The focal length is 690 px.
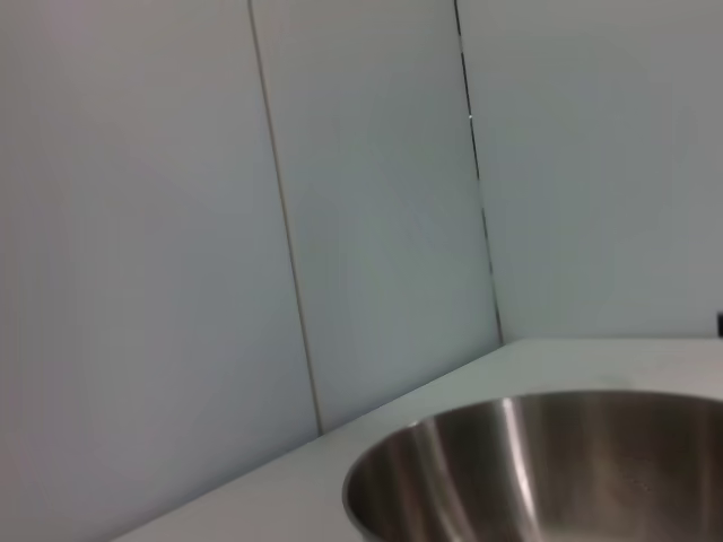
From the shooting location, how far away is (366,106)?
79.8 cm

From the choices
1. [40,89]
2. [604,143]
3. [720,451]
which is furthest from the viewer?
[604,143]

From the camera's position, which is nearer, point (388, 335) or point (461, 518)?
point (461, 518)

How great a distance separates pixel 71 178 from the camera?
1.738 ft

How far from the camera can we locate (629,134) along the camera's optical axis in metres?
0.858

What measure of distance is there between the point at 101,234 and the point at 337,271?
0.889 feet

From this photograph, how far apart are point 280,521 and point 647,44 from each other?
2.244ft

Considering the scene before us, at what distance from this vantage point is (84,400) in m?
0.530

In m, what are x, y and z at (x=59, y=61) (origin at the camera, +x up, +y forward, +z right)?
(0.161, 0.526, -0.223)

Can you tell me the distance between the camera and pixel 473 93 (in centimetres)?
99.1

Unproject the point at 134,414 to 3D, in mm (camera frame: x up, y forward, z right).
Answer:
(-114, 559, -177)

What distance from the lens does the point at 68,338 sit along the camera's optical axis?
52.4 cm

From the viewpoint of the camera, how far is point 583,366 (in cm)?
80.8

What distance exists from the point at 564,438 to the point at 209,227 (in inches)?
14.14

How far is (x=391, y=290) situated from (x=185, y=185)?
11.86 inches

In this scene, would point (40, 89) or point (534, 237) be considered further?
point (534, 237)

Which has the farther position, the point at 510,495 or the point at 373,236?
the point at 373,236

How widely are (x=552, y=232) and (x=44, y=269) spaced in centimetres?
66.6

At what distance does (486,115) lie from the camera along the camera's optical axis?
3.229 ft

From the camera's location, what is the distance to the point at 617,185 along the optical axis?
87.9cm

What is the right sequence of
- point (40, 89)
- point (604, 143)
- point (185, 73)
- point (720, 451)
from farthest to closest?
point (604, 143), point (185, 73), point (40, 89), point (720, 451)

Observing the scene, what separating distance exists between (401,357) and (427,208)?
0.648 feet

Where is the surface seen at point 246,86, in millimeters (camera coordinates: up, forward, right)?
(180, 662, -102)
